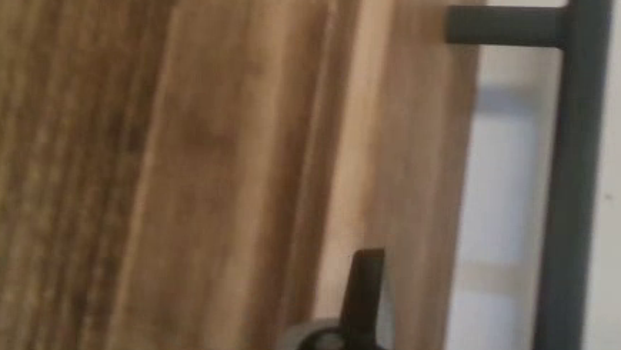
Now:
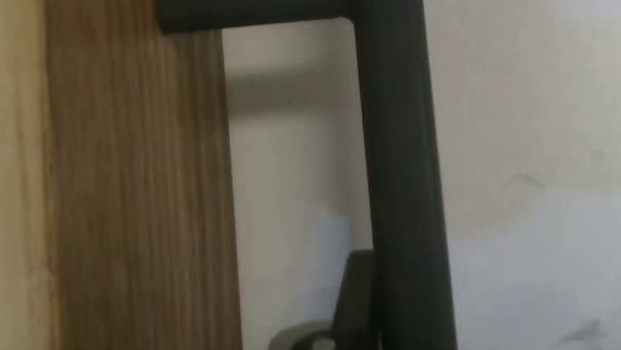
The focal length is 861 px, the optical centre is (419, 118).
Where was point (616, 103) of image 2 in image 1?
out of view
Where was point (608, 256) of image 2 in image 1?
out of view
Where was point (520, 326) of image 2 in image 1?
out of view
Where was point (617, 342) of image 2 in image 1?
out of view
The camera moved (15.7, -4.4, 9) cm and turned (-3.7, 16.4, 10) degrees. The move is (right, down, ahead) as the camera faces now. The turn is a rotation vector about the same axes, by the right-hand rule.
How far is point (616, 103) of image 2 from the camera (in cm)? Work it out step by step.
Same point in image 1: out of view, so can't triangulate
Depth by eye ≈ 24.1 cm
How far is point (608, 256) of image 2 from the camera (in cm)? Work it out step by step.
Same point in image 1: out of view, so can't triangulate
Depth by eye ≈ 23.5 cm
